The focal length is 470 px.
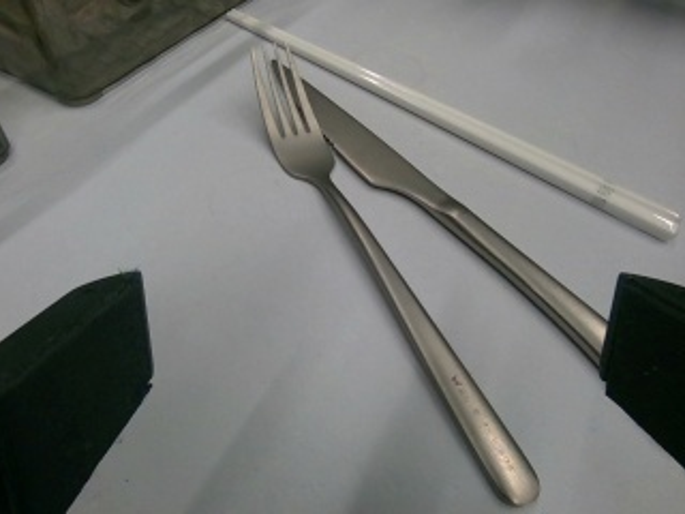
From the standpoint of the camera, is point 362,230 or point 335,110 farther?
point 335,110

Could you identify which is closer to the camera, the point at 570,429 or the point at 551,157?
the point at 570,429

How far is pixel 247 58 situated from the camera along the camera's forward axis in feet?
0.79

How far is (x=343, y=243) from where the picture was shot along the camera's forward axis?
175 millimetres

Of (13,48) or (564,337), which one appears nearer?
(564,337)

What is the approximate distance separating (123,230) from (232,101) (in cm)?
8.5

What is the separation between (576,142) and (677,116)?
0.08 metres

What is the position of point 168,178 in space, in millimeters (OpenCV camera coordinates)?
(-69, -31, 182)

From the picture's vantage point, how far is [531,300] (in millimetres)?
169

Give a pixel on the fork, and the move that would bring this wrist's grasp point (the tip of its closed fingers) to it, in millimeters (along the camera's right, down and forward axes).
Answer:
[384,266], offset (7, -4, 54)

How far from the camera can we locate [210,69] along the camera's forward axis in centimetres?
22.8

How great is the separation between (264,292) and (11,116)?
0.14 m

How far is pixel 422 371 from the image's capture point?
149 mm

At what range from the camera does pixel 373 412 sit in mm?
139

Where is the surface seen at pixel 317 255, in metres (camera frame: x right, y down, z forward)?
(-0.009, 0.000, 0.170)

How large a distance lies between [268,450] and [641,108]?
0.878 ft

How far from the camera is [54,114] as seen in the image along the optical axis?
19.5cm

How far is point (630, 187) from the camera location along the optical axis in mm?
219
